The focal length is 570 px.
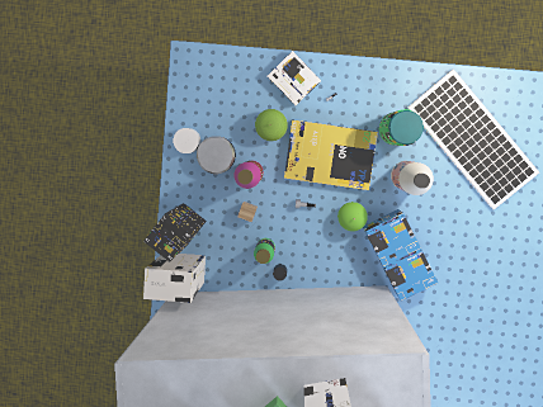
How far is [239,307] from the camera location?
119.8 cm

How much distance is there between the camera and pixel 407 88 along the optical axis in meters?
1.263

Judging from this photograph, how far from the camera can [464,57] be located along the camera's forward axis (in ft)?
6.067

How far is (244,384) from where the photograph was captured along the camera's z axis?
36.43 inches

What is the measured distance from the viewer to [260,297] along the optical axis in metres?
1.268

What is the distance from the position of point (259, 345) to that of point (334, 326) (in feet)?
0.516

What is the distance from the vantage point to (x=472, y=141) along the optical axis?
125.4 cm

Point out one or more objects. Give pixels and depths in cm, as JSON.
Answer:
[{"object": "book", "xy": [330, 155], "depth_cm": 126.4}, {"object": "cap", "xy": [187, 140], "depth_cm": 126.9}]

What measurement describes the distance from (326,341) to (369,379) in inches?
3.86

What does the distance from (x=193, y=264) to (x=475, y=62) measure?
3.932 feet

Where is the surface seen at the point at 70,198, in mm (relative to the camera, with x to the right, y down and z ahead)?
(-690, -18, 1961)

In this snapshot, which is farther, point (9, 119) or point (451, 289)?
point (9, 119)

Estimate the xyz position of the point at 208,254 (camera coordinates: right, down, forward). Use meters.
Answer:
(-0.145, 0.117, 1.326)

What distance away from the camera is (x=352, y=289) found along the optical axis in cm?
129.5

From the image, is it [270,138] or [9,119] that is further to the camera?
[9,119]

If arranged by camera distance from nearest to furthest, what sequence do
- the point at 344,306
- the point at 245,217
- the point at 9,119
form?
the point at 344,306, the point at 245,217, the point at 9,119

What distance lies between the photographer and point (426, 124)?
4.124 ft

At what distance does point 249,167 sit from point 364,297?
374 millimetres
